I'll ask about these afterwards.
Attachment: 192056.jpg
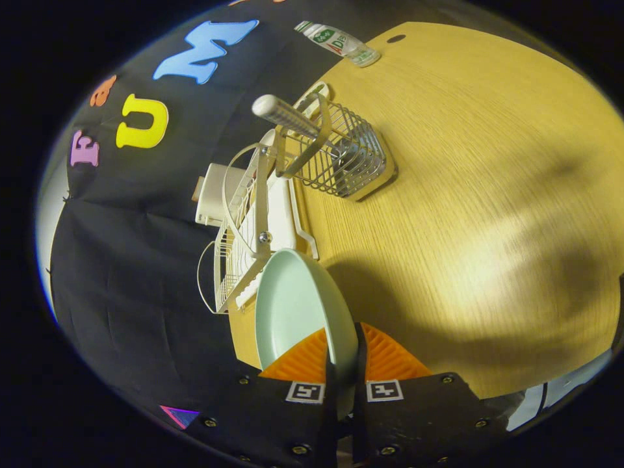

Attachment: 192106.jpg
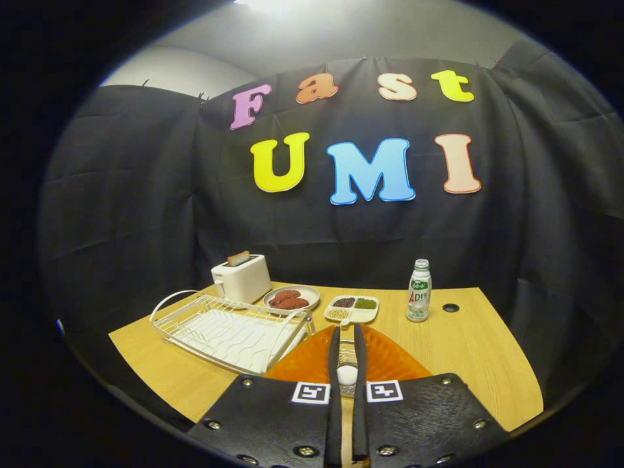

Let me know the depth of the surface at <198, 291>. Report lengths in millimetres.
The depth is 832mm.
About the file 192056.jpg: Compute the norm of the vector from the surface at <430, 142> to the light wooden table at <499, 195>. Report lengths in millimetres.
Somewhere around 95mm.
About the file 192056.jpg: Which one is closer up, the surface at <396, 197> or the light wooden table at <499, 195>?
The light wooden table at <499, 195> is nearer.
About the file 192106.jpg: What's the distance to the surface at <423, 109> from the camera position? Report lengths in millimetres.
That's 637mm.
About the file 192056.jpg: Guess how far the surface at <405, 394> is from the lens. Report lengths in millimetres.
The camera is 51mm from the surface at <405, 394>.
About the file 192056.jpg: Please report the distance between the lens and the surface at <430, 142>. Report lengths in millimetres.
It's roughly 170mm from the lens.
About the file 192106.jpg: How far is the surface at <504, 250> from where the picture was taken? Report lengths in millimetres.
579mm, roughly.
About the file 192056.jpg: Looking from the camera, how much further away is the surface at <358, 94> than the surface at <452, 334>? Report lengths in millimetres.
Something like 161mm.
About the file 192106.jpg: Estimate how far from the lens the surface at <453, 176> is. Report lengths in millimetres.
About 647mm from the camera.
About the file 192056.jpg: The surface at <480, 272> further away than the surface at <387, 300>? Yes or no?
No.
